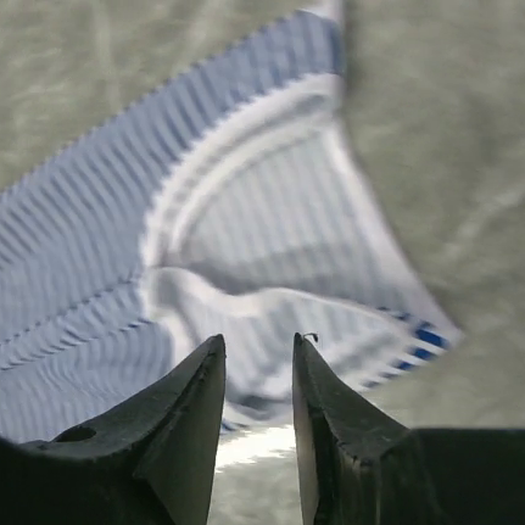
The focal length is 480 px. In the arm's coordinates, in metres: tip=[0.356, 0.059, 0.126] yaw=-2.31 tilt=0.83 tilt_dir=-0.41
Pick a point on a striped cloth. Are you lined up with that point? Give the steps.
Striped cloth: pixel (213, 210)
Where the gripper would land if lowered straight down: (334, 306)
Offset right in the picture ≈ -0.073 m
Offset up in the picture ≈ 0.051 m
Picture right, in the arm's axes = (cos(yaw), sin(yaw)) = (cos(-2.31), sin(-2.31)) = (-0.674, -0.739)
Picture up, in the arm's axes = (-sin(yaw), cos(yaw)) = (0.739, -0.674)
Move = offset right × picture right + offset up × picture up = -0.073 × (-0.674, -0.739) + 0.051 × (0.739, -0.674) = (0.087, 0.020) m
New position = tip + move = (0.356, 0.059) + (0.087, 0.020) = (0.443, 0.079) m
Distance to move = √(0.087² + 0.020²) = 0.089 m
Lined up (within 0.02 m)? 0.089 ≥ 0.02, so no
